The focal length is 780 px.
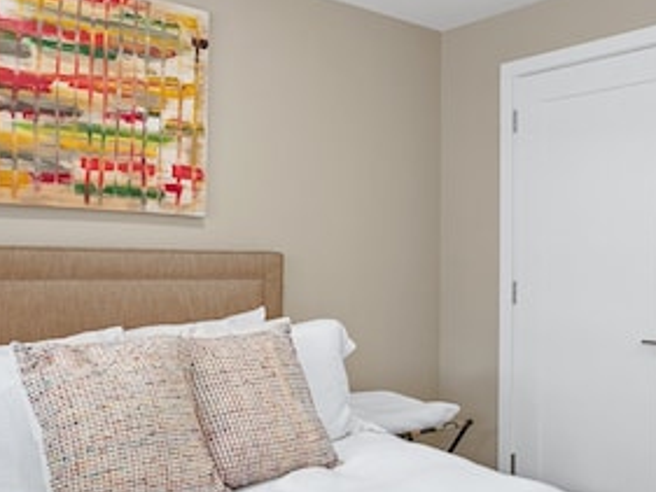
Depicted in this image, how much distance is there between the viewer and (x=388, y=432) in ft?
9.13

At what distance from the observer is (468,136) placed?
12.4 ft

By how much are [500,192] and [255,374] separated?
1836 mm

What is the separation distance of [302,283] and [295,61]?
36.7 inches

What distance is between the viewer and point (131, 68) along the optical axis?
8.88 feet

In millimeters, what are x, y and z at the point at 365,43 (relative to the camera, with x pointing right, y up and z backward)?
(161, 918, -3563)

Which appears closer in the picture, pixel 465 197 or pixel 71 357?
pixel 71 357

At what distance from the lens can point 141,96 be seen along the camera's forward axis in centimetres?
273

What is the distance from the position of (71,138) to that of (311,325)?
1.03m

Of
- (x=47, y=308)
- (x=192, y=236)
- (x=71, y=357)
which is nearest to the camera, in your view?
(x=71, y=357)

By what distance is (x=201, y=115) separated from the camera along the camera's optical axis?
9.57 feet

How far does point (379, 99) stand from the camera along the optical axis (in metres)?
3.62

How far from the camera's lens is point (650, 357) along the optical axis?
313 centimetres

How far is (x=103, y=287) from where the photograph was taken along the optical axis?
8.38 ft

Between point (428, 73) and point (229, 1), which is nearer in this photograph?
point (229, 1)

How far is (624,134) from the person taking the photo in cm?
321

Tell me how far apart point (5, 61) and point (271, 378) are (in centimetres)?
130

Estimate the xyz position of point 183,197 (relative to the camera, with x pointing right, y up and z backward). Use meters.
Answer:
(-0.54, 0.18, -2.86)

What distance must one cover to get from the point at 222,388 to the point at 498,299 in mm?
1855

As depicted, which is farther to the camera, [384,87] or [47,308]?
[384,87]

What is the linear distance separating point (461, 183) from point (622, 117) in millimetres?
822

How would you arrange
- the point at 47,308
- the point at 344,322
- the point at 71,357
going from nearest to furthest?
the point at 71,357, the point at 47,308, the point at 344,322

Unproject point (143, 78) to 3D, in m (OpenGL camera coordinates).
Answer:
(-0.66, 0.60, -2.74)
